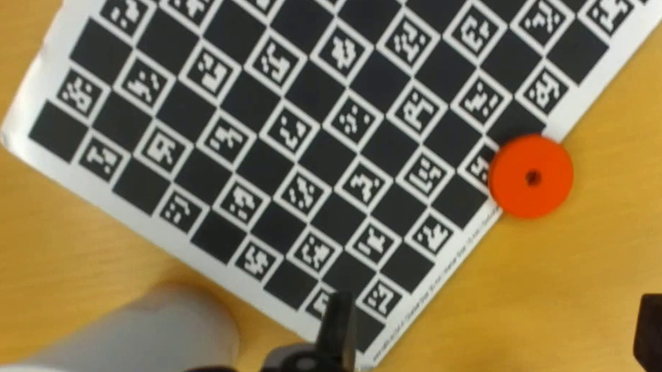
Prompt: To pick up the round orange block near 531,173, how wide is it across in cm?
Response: 3.7 cm.

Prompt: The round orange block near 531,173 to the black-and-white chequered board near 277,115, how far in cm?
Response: 11.5 cm.

